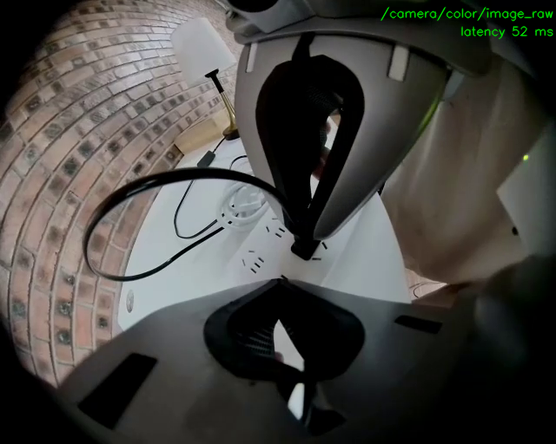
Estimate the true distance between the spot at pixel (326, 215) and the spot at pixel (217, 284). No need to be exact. 159 mm
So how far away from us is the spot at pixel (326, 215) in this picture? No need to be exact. 71 mm
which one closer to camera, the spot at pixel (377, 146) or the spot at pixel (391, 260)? the spot at pixel (377, 146)
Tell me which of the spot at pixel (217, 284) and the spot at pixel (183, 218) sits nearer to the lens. the spot at pixel (217, 284)
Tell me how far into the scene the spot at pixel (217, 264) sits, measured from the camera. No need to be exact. 165 mm
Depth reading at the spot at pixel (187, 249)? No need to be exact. 196 mm
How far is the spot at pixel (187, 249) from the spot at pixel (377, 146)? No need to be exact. 263 mm
